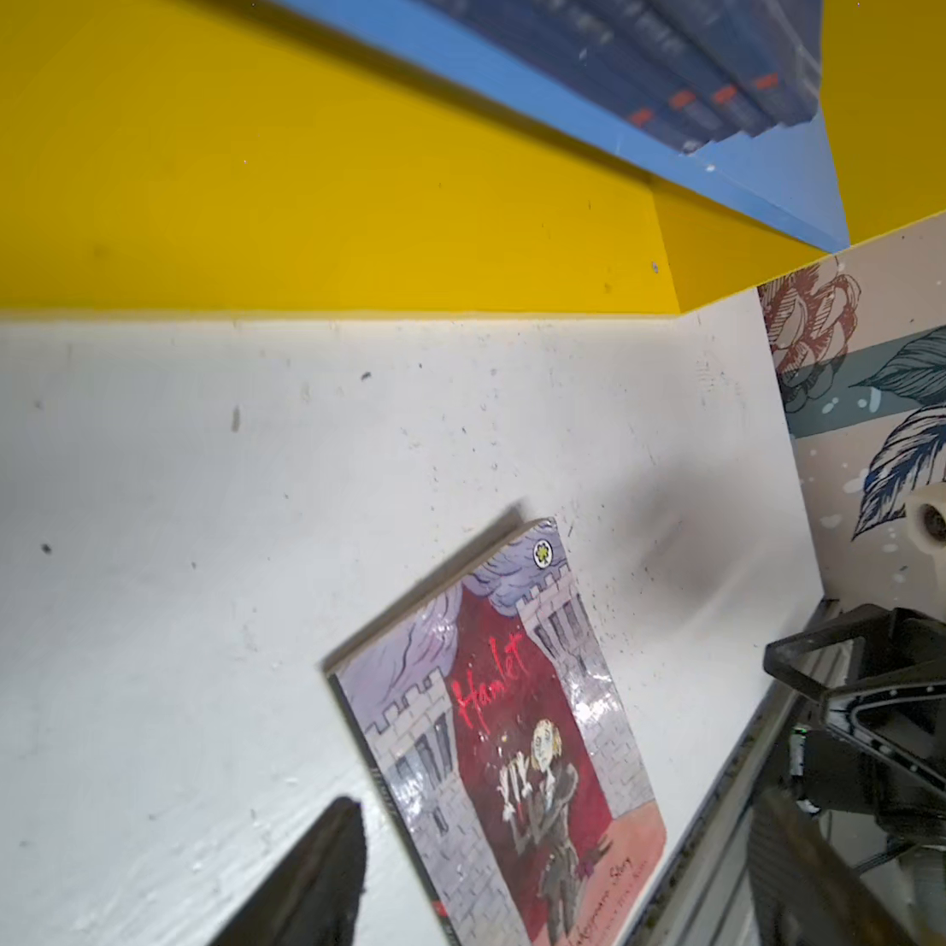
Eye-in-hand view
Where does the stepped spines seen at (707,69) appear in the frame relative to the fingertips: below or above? above
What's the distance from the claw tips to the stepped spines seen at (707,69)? 13.9 centimetres
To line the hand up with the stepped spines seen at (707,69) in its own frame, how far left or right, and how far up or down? right 3.3 centimetres, up 10.7 centimetres
